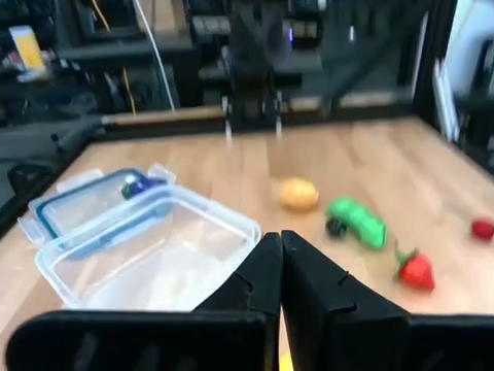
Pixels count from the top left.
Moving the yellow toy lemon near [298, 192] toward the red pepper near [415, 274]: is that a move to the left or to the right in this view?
right
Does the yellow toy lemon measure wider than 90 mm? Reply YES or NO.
NO
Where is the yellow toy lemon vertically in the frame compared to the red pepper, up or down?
up
